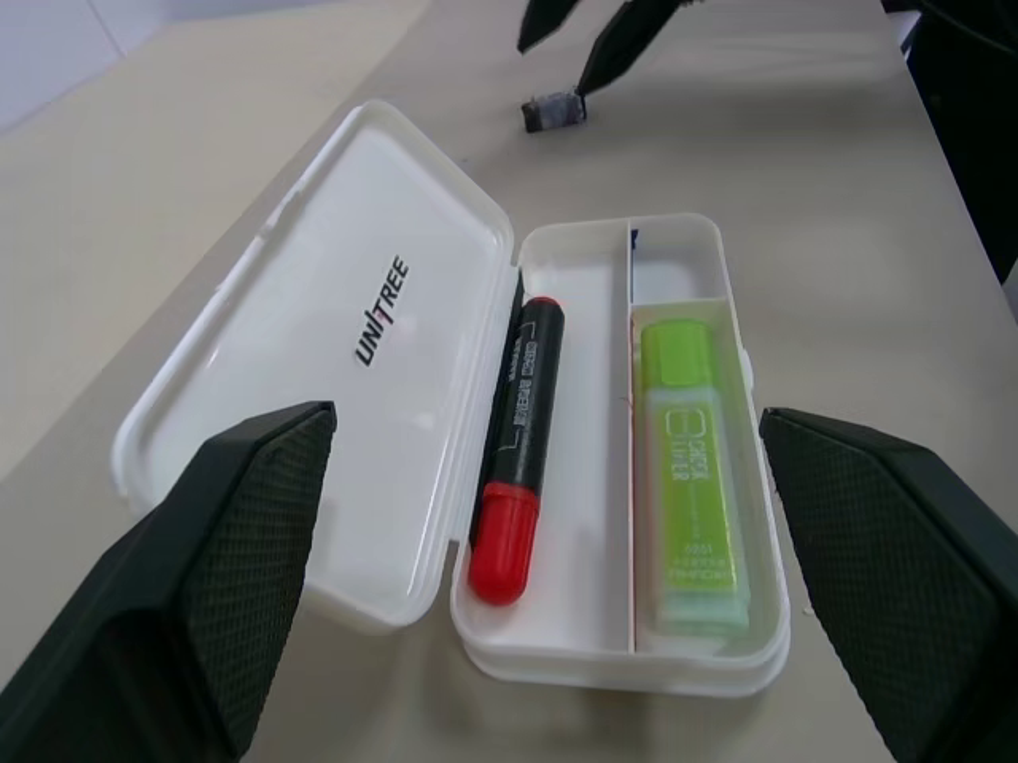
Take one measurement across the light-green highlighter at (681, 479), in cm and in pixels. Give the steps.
True size ~ 2.6 cm
Edges: (647, 482), (731, 475)
Size in the image = sqrt((731 - 647)**2 + (482 - 475)**2) = 84 px
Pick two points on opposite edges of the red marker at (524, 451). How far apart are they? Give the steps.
True size ~ 1.6 cm
Edges: (496, 446), (544, 455)
Size in the image = sqrt((544 - 496)**2 + (455 - 446)**2) = 49 px
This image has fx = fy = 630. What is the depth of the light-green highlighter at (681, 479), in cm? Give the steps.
Depth = focal length * true size / size in the image = 630 * 2.6 / 84 = 19.5 cm
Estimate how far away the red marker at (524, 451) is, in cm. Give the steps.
Depth = focal length * true size / size in the image = 630 * 1.6 / 49 = 20.6 cm
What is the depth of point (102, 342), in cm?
34.4
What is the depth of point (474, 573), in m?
0.182
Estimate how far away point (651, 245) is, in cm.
29.3
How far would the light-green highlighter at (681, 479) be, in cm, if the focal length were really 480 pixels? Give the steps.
Depth = focal length * true size / size in the image = 480 * 2.6 / 84 = 14.9 cm
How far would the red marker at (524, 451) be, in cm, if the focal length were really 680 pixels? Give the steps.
Depth = focal length * true size / size in the image = 680 * 1.6 / 49 = 22.2 cm
